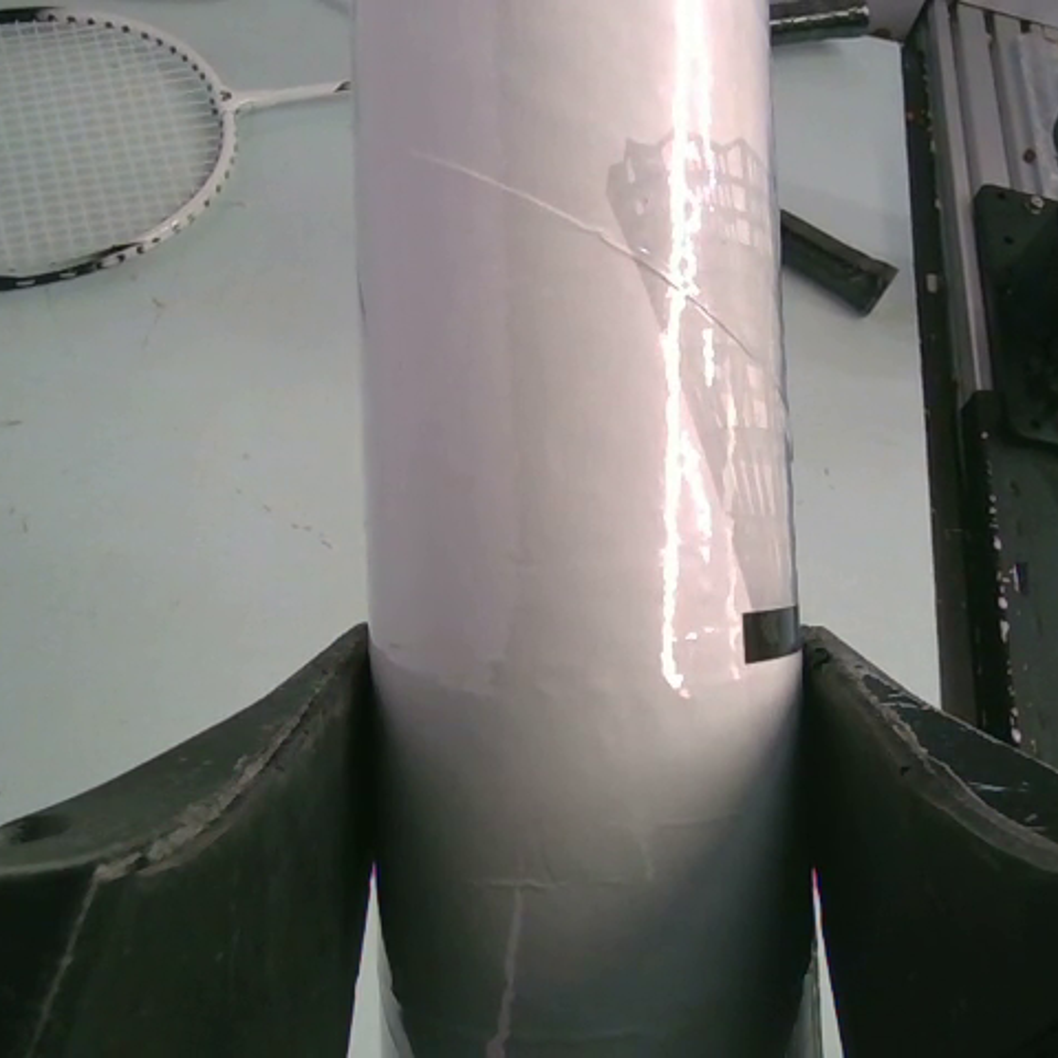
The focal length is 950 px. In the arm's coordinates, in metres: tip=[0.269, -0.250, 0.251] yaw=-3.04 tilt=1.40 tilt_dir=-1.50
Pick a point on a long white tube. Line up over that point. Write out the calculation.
Long white tube: pixel (571, 373)
Going straight down, the gripper lands at: (596, 645)
Error right in the image ≈ -0.011 m
Error up in the image ≈ 0.010 m
Image right, in the arm's axes = (cos(yaw), sin(yaw)) = (cos(-3.04), sin(-3.04)) = (-0.995, -0.101)
Image up, in the arm's axes = (-sin(yaw), cos(yaw)) = (0.101, -0.995)
Move = error right * image right + error up * image up = -0.011 * (-0.995, -0.101) + 0.010 * (0.101, -0.995) = (0.012, -0.009) m
New position = tip + move = (0.269, -0.250) + (0.012, -0.009) = (0.281, -0.259) m
Distance to move = sqrt(0.012^2 + (-0.009)^2) = 0.015 m
Lined up to begin with (within 0.02 m)? 0.015 < 0.02, so yes
